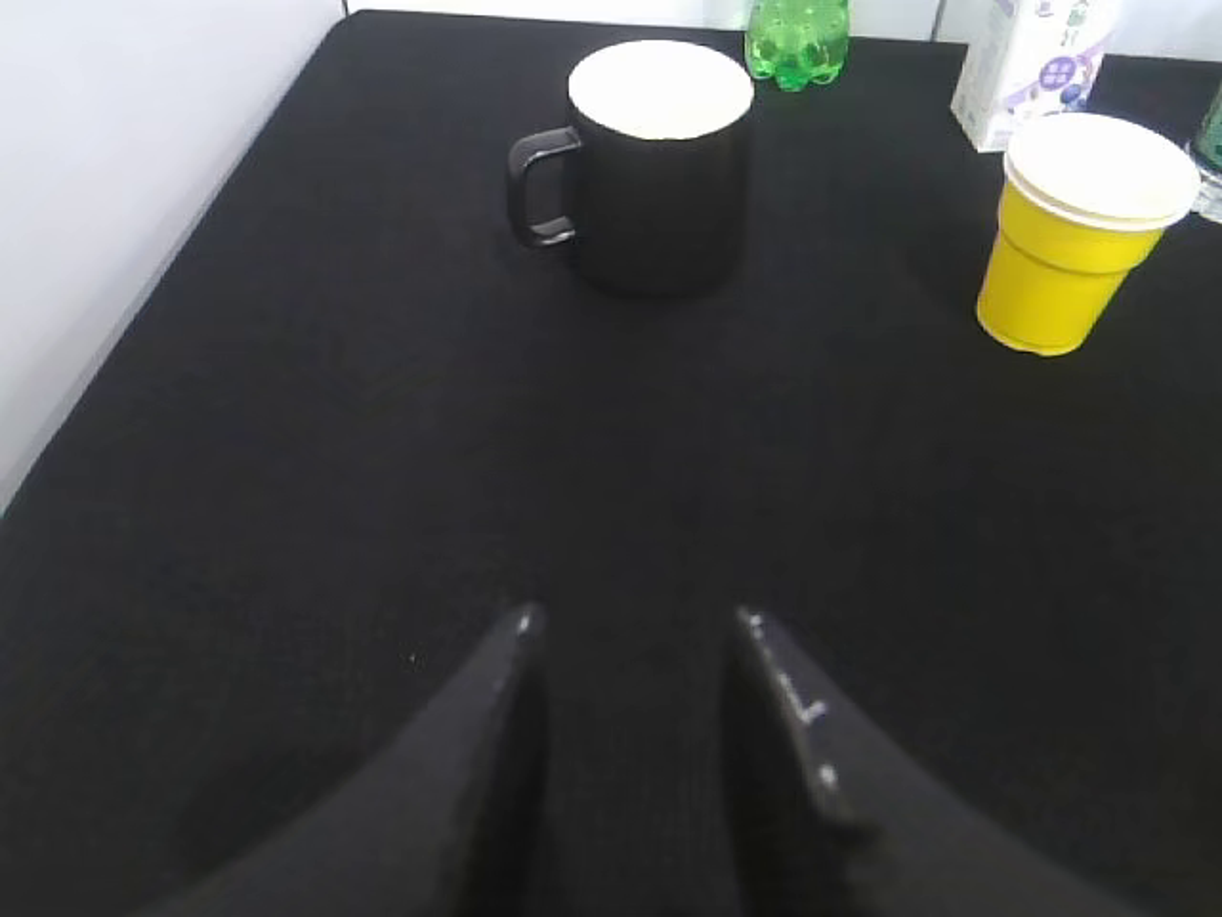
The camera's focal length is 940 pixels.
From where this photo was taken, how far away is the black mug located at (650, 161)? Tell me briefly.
The camera sees the black mug located at (650, 161) at a depth of 38.5 cm.
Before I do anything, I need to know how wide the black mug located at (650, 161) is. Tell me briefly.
The span of the black mug located at (650, 161) from edge to edge is 10.4 cm.
